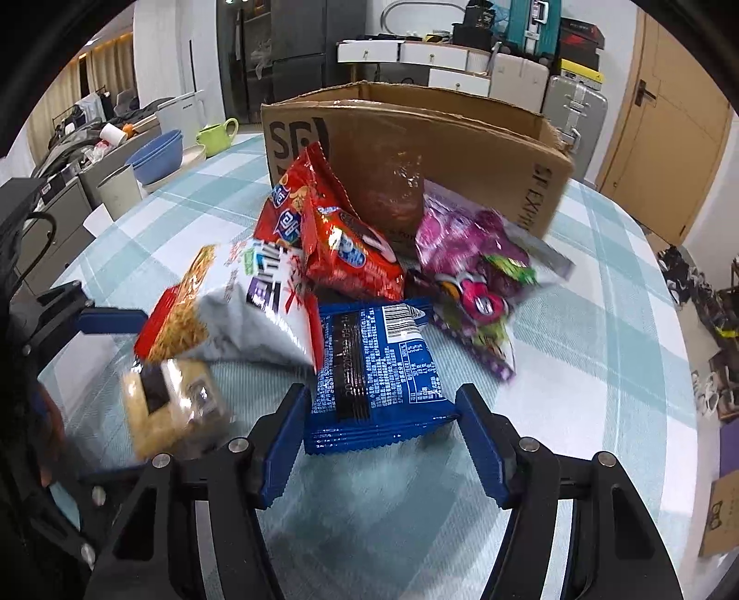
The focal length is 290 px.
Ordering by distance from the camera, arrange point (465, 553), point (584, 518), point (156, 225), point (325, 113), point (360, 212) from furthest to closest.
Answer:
point (156, 225), point (360, 212), point (325, 113), point (465, 553), point (584, 518)

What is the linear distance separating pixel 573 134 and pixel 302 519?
210.6 cm

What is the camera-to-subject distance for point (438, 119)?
0.447 feet

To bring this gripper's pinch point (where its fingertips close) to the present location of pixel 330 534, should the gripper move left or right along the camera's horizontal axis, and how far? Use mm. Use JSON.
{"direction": "left", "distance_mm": 28}

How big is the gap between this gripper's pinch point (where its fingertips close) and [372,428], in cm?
1.6

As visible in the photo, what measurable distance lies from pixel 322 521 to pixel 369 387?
0.248ft

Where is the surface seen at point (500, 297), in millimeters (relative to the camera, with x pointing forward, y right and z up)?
(147, 65, 12)

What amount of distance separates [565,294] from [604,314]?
0.162 feet

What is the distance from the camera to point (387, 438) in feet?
0.397

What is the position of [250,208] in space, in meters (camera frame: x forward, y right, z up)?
(0.300, -0.162, 0.135)

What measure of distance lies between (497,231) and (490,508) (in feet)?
0.502

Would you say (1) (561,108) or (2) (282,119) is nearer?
(2) (282,119)

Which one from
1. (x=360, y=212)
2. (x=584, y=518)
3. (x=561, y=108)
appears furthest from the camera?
(x=561, y=108)

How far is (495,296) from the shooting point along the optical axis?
0.482ft

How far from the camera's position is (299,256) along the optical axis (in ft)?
0.537

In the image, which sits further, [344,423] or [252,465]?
[344,423]

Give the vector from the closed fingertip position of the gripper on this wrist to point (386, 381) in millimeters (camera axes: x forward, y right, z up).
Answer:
(6, 1, 6)

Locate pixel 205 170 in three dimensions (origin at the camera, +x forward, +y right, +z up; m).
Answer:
(0.403, -0.336, 0.282)

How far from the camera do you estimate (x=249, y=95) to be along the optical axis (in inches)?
90.72

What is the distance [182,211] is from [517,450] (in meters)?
0.451

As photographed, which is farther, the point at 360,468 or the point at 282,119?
the point at 282,119

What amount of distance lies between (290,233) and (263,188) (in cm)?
21.7

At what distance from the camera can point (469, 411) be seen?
0.104m

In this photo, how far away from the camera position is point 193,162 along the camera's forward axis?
570 mm

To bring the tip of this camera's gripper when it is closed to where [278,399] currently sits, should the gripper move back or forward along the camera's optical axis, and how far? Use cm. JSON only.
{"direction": "forward", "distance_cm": 2.6}

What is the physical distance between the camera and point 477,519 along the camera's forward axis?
0.116 m

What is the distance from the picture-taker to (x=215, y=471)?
2.34 inches
